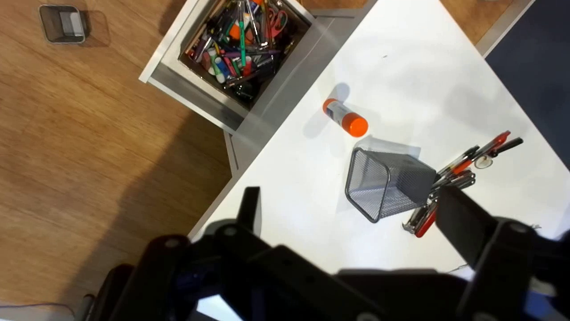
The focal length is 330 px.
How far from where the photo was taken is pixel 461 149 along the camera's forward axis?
23.68 inches

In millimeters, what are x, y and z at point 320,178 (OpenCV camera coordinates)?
(56, 26, 553)

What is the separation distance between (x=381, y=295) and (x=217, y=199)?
49.8 centimetres

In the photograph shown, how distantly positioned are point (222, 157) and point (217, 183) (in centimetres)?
12.0

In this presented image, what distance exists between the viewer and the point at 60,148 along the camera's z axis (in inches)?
45.06

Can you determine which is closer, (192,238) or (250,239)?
(250,239)

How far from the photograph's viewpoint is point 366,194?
21.15 inches

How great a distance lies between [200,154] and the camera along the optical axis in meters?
1.27

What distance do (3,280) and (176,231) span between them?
68.2cm

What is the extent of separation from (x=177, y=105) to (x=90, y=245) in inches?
27.18

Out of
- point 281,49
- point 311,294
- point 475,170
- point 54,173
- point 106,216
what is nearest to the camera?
point 311,294

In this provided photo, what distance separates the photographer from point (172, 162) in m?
1.26

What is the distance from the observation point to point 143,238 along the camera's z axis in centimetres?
137.0

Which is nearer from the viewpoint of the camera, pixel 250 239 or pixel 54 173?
pixel 250 239

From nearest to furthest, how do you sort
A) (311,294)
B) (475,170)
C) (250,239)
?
(311,294) < (250,239) < (475,170)

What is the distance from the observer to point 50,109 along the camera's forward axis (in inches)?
42.76

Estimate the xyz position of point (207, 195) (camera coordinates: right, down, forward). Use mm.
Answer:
(-333, 134, 1356)

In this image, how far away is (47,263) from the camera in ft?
4.31

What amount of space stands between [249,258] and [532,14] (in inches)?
64.85

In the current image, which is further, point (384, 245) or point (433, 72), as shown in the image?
point (384, 245)

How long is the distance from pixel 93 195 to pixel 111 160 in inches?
6.36

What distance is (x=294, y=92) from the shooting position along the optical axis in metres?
0.55

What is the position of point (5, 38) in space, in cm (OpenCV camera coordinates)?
(-84.1, -37.0, 97.7)
